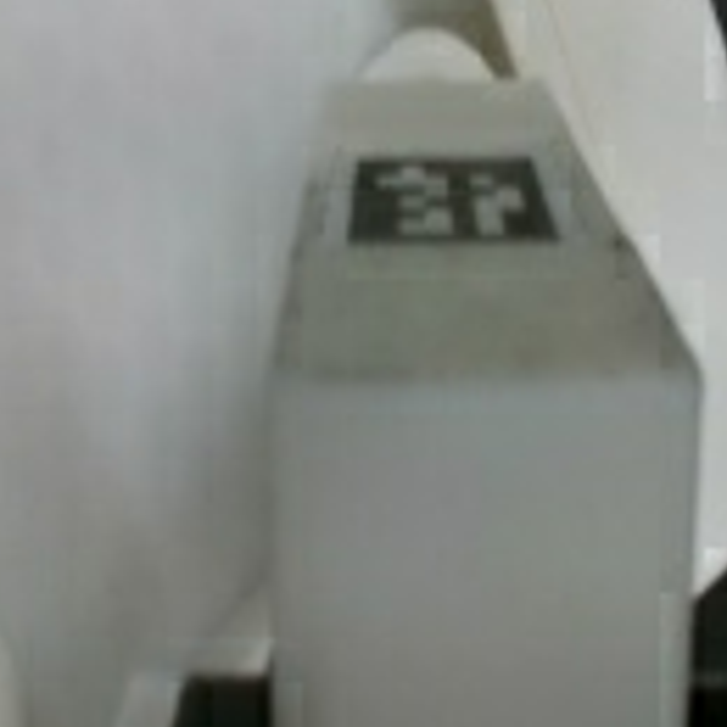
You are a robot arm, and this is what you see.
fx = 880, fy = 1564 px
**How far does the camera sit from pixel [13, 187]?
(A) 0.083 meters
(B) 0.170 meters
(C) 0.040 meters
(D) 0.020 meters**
(B)

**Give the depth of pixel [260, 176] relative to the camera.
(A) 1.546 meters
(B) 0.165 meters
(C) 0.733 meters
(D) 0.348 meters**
(B)

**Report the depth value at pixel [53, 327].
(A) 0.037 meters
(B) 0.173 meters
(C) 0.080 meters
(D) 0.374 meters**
(B)

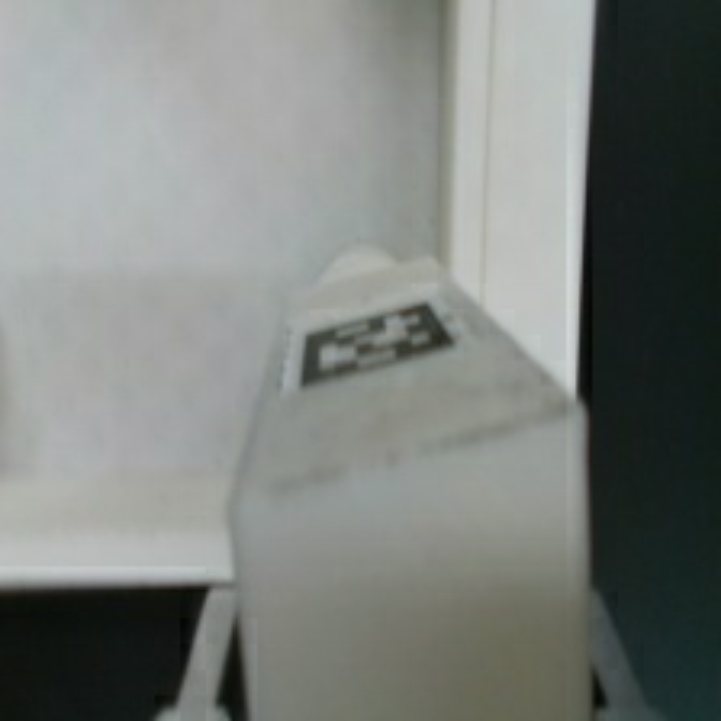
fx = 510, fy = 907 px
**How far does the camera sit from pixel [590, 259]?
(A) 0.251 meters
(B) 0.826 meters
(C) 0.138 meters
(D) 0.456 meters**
(C)

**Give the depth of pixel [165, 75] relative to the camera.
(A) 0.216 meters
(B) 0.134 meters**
(B)

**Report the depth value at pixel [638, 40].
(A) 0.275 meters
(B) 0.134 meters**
(B)

